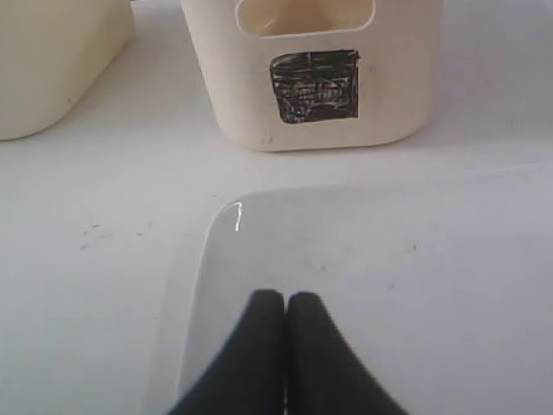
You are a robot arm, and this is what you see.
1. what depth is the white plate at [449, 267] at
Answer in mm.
345
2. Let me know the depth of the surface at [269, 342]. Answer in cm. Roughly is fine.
10
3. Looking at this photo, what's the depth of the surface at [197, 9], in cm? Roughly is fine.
36
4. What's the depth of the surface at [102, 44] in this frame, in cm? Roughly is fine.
59
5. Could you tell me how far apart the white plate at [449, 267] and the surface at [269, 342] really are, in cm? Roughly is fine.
27
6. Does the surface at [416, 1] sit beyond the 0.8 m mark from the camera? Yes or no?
No
